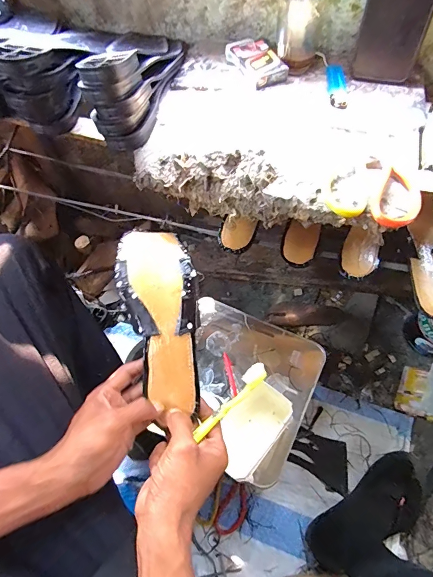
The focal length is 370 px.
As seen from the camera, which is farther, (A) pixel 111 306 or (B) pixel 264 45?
(A) pixel 111 306

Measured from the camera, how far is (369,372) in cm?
80.5

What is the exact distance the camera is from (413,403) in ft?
2.549

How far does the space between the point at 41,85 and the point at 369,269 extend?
502 mm

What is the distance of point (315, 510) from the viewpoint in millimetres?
719

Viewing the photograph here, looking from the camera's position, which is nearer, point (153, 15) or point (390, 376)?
point (153, 15)

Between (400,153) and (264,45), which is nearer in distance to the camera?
(400,153)

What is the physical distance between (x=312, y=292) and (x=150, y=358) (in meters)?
0.554

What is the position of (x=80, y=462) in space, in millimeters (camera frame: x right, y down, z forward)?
(-125, 161, 338)

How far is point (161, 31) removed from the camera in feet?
1.937

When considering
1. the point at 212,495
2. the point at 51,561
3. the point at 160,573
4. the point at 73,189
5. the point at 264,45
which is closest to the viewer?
the point at 160,573

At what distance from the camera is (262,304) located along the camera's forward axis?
0.893m

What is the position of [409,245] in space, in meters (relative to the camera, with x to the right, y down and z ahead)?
(0.305, -0.067, 0.592)

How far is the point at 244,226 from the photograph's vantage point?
0.624 meters

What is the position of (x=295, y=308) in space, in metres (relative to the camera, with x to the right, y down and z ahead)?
(0.180, 0.047, 0.852)

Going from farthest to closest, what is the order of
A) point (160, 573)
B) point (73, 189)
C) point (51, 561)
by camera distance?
1. point (73, 189)
2. point (51, 561)
3. point (160, 573)

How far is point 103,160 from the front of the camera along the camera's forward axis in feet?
2.824

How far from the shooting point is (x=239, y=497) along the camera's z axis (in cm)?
74.3

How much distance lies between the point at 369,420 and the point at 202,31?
771 mm

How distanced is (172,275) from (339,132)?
10.90 inches

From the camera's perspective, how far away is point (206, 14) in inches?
21.60

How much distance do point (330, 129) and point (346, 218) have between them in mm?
142

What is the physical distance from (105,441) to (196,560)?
0.515 metres
